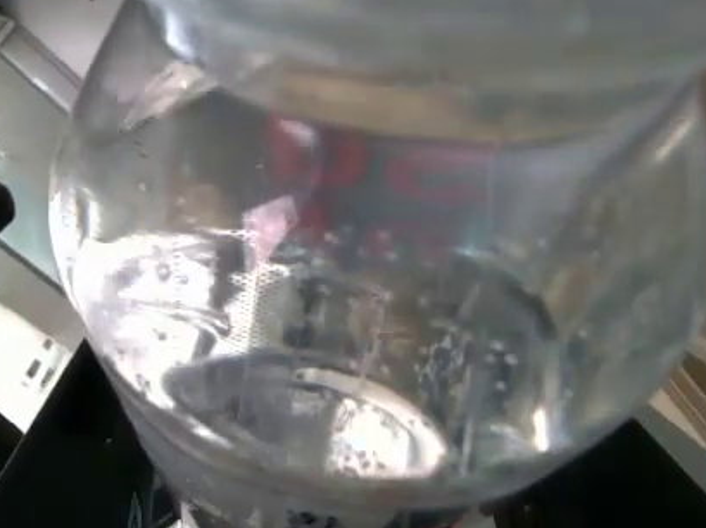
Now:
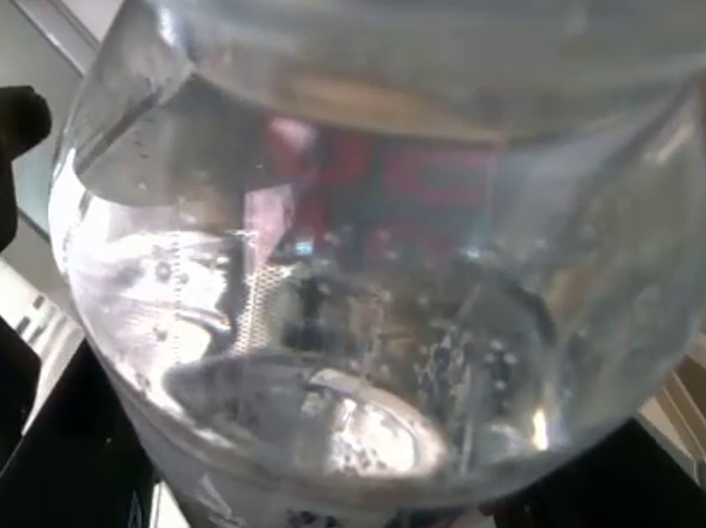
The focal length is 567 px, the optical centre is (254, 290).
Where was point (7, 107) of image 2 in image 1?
out of view
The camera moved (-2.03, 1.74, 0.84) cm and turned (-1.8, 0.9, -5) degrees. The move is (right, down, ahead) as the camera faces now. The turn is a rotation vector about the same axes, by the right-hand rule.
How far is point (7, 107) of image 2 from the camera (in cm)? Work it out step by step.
Match in image 1: out of view, so can't triangulate
Estimated depth ≈ 19.5 cm
